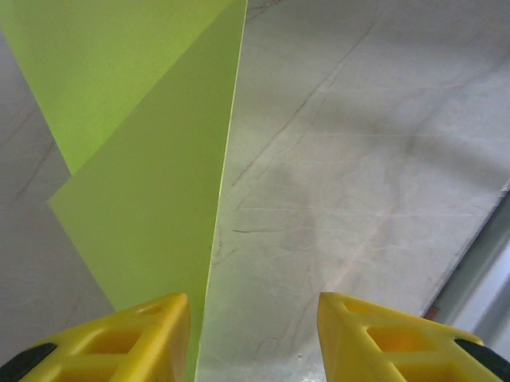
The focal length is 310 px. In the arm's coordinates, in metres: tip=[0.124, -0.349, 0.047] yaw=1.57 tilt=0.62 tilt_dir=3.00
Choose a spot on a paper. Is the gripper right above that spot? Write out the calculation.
Paper: pixel (137, 207)
Spot straight below the gripper: (245, 293)
Error right in the picture ≈ -0.042 m
Error up in the picture ≈ 0.034 m
Picture right, in the arm's axes = (cos(yaw), sin(yaw)) = (cos(1.57), sin(1.57)) = (0.001, 1.000)
Picture up, in the arm's axes = (-sin(yaw), cos(yaw)) = (-1.000, 0.001)
Move = error right × picture right + error up × picture up = -0.042 × (0.001, 1.000) + 0.034 × (-1.000, 0.001) = (-0.034, -0.042) m
Target = tip + move = (0.124, -0.349) + (-0.034, -0.042) = (0.090, -0.391) m
Length of the move = √((-0.034)² + (-0.042)²) = 0.054 m
Lined up (within 0.02 m)? 0.054 ≥ 0.02, so no
